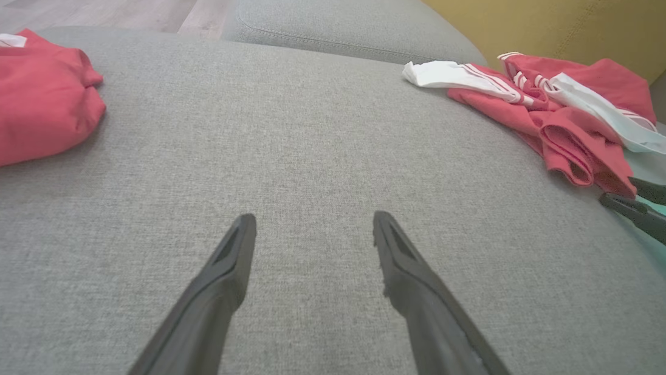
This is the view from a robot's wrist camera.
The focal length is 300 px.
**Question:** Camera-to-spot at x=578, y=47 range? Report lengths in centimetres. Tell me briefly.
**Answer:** 56.7 centimeters or so.

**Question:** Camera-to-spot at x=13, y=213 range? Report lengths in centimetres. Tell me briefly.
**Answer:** 13.3 centimeters or so.

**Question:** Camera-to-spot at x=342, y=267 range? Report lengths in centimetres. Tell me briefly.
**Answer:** 15.5 centimeters or so.

